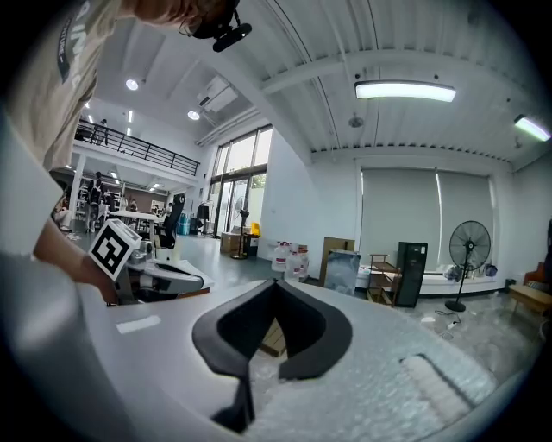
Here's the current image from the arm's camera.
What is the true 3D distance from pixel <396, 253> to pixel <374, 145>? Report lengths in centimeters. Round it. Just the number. 209
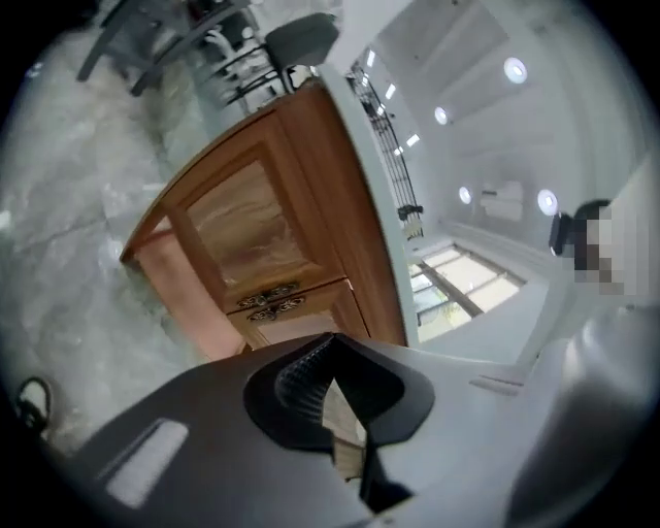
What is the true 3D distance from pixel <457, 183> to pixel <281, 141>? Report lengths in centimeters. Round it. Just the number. 685
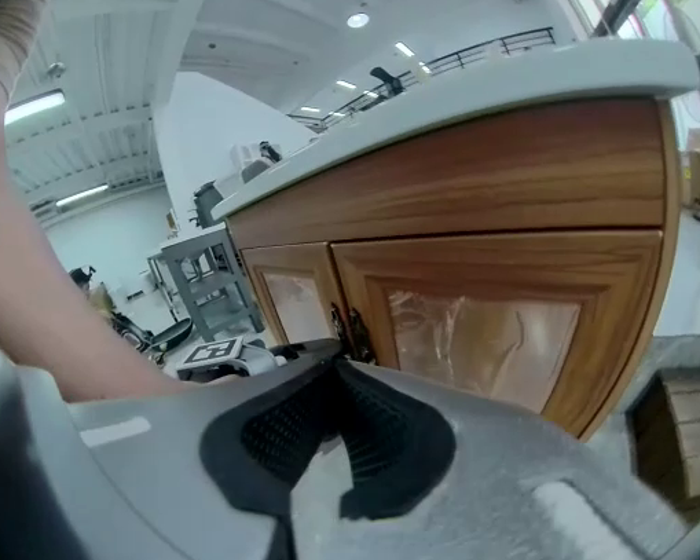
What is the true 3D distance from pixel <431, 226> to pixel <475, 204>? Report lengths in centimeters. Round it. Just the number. 3
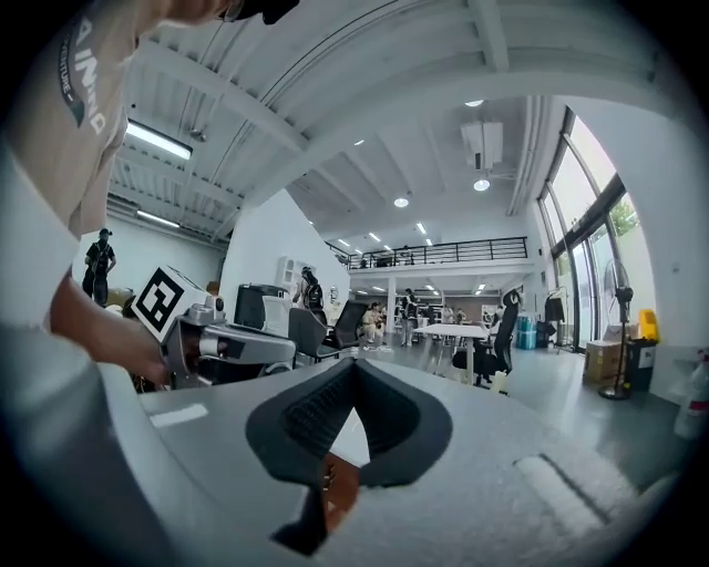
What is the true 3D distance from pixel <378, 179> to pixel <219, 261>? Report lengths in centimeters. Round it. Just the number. 554
